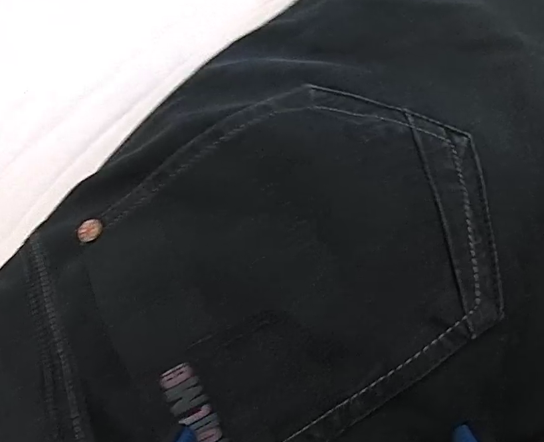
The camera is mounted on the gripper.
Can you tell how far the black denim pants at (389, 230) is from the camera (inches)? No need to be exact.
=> The depth is 5 inches.
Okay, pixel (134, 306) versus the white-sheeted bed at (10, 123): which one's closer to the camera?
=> Pixel (134, 306) is closer to the camera.
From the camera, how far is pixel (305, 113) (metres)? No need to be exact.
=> 0.15 metres or so.
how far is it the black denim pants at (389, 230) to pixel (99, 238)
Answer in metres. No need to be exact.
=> The distance is about 0.11 metres.
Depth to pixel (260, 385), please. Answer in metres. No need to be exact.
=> Depth: 0.12 metres.
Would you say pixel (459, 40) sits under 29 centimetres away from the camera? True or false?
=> True.
